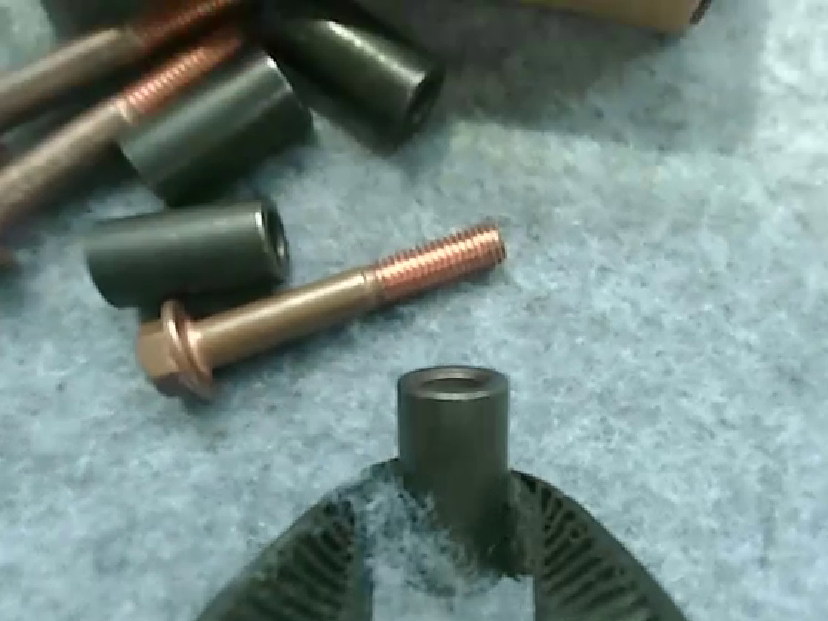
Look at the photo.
the short grey metal sleeve at 242,114 actual length ... 0.034 m
Euclidean distance the copper bolt at 182,349 to the short grey metal sleeve at 242,114 ... 0.047 m
